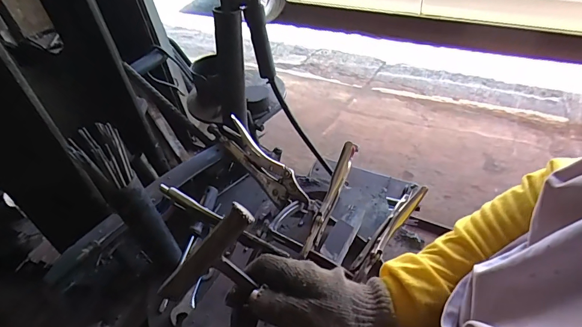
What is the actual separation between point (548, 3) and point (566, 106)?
0.63m

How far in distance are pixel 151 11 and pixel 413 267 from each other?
1584 mm

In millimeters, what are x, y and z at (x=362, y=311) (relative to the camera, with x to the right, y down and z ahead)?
(62, 128, 329)

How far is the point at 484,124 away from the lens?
7.408ft

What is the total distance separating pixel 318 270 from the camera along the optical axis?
1.137 feet

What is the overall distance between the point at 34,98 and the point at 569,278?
0.68 metres

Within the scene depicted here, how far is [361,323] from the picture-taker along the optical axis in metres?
0.32

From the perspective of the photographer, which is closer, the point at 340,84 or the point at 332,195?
the point at 332,195

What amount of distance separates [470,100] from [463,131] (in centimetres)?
44.5

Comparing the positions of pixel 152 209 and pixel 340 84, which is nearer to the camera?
pixel 152 209

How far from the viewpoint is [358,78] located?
2772mm

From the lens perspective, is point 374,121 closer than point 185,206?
No

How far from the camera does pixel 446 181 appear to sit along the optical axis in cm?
182.6

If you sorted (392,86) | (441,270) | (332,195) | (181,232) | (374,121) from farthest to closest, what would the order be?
(392,86) → (374,121) → (181,232) → (332,195) → (441,270)

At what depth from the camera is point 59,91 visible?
0.66 m

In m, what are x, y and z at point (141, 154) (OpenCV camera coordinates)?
(-0.308, -0.019, 0.784)

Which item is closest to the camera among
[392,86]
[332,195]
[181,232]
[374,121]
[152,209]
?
[332,195]

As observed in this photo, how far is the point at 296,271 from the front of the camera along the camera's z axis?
344 mm

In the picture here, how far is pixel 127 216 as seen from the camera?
568 millimetres

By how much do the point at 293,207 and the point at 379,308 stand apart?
0.26 m

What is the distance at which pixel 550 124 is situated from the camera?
220.1cm

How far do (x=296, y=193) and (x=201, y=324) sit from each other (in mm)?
245

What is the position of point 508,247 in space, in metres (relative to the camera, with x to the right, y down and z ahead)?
(0.188, 0.072, 0.328)
